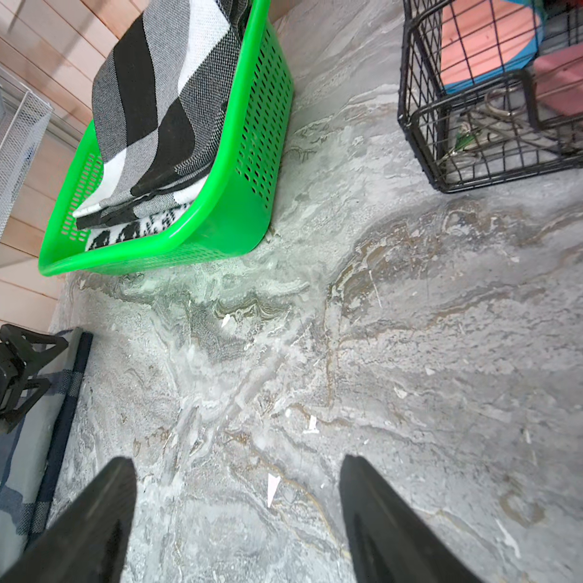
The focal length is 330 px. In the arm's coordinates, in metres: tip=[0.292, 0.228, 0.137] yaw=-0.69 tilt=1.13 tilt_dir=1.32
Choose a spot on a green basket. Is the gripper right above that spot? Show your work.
Green basket: pixel (221, 227)
Going straight down, the gripper lands at: (400, 477)
Gap right in the image ≈ -0.082 m
Gap up in the image ≈ 0.166 m
Image right, in the arm's axes = (cos(yaw), sin(yaw)) = (cos(-0.69), sin(-0.69)) = (0.771, -0.637)
Image up, in the arm's axes = (-sin(yaw), cos(yaw)) = (0.637, 0.771)
Move = gap right · image right + gap up · image up = -0.082 · (0.771, -0.637) + 0.166 · (0.637, 0.771) = (0.043, 0.180) m
Target = tip + move = (0.292, 0.228) + (0.043, 0.180) = (0.335, 0.408) m
Length of the move = √(0.043² + 0.180²) = 0.185 m
Lined up (within 0.02 m)? 0.185 ≥ 0.02, so no
